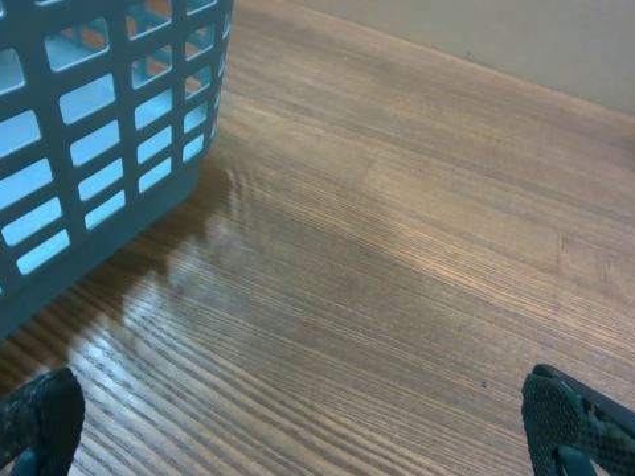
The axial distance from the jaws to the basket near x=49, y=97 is 0.088 m.
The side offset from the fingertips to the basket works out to 0.091 m to the left.
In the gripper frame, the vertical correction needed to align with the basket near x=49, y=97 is 0.051 m up.
